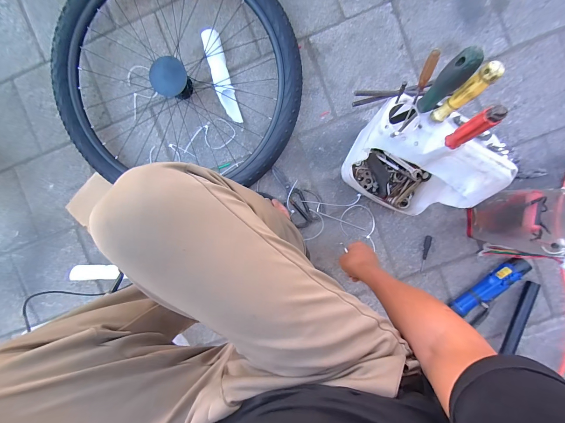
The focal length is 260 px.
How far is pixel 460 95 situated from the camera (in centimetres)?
37.4

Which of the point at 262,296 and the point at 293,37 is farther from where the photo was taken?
the point at 293,37

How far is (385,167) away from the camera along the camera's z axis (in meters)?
0.719

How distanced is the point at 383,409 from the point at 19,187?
1.147 metres

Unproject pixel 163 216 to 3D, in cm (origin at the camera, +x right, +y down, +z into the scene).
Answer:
(-11.5, 0.5, 25.2)

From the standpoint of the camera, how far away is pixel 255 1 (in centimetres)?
71.7

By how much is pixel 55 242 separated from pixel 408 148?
1.025m

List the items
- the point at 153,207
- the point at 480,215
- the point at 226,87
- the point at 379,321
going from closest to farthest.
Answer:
the point at 153,207 → the point at 379,321 → the point at 480,215 → the point at 226,87

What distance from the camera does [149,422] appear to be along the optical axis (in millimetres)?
352

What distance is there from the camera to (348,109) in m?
0.763

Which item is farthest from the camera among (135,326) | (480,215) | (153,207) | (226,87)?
(226,87)

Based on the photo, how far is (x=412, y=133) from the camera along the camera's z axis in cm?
42.8

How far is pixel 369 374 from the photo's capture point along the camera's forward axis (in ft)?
0.987

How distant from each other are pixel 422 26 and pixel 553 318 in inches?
36.76

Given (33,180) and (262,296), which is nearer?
(262,296)

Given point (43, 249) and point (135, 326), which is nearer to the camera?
point (135, 326)

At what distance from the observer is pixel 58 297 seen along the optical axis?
85.4 centimetres

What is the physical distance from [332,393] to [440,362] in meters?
0.127

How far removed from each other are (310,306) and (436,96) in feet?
1.158

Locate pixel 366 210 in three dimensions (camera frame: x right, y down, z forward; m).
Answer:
(0.241, -0.004, 0.750)

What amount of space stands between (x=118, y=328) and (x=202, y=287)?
25.3 cm

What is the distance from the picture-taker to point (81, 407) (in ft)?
1.066

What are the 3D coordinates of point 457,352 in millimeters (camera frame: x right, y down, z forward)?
(191, 154, 284)
